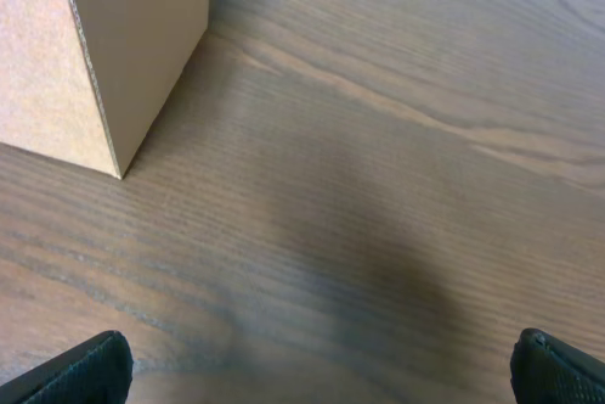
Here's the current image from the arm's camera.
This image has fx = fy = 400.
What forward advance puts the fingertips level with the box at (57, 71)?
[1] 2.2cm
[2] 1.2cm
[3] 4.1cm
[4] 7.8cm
[4]
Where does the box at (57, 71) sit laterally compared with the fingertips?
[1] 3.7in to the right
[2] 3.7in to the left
[2]
